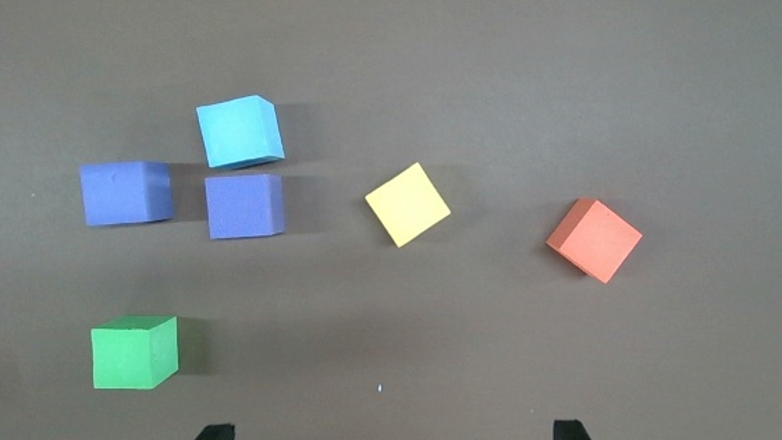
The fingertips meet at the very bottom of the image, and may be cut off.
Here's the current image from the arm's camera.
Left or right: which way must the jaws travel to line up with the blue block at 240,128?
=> Left.
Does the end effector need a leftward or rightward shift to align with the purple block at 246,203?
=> Left.
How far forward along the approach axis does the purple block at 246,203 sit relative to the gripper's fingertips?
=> Approximately 14.6 in.
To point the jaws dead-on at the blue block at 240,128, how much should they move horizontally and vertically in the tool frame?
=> 6.7 in to the left and 4.7 in up.
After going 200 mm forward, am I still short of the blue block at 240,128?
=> Yep.
